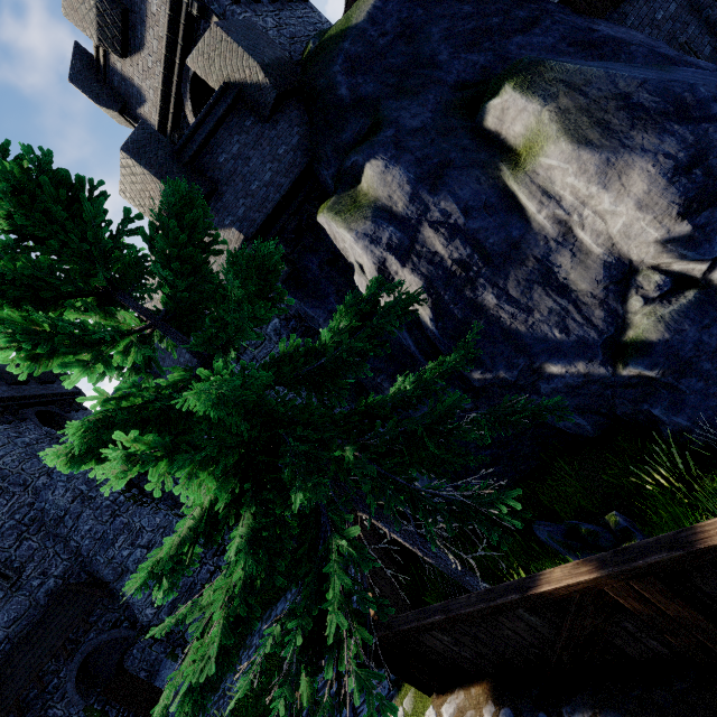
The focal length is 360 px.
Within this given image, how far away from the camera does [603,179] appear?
18.7ft

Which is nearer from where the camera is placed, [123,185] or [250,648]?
[123,185]

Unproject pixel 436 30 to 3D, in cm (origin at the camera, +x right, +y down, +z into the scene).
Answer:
(176, -741, 810)

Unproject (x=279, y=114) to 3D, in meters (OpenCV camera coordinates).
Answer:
(-1.92, -5.92, 8.70)

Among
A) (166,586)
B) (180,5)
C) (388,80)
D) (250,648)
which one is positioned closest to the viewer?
(166,586)

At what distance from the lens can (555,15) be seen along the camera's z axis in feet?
26.2

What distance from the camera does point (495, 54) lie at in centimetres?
773

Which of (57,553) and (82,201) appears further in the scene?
(57,553)

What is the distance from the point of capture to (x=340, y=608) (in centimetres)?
379

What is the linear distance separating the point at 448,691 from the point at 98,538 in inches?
631

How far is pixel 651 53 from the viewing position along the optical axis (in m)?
7.54

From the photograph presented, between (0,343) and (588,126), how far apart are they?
8.50 metres

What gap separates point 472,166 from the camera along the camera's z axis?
22.5 feet

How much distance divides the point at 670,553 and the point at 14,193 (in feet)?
21.6

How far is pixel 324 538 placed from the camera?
456 centimetres

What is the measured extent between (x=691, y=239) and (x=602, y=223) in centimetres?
119

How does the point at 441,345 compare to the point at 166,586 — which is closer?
the point at 166,586

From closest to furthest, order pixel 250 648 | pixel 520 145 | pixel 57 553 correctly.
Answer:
pixel 520 145, pixel 250 648, pixel 57 553

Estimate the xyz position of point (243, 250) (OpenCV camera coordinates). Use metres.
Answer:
(-1.19, -1.12, 3.71)

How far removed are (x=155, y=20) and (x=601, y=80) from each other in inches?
474

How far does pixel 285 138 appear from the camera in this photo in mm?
8797

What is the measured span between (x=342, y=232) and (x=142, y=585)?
674cm

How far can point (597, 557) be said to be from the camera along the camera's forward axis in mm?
2756
